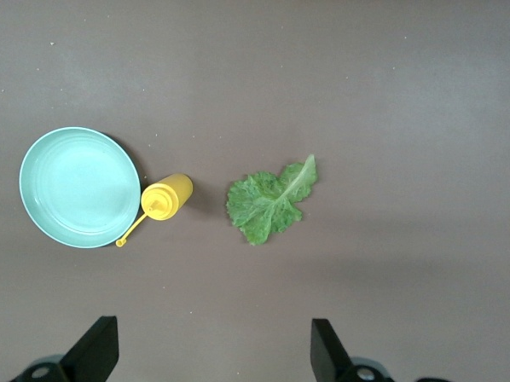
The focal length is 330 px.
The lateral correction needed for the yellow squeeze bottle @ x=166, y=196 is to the left.
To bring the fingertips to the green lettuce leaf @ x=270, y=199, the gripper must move 6.5 cm right, 2.8 cm up and 37.5 cm forward.
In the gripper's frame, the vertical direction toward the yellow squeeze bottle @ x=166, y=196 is up.
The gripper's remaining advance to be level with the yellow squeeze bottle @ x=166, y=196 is 24.8 cm.
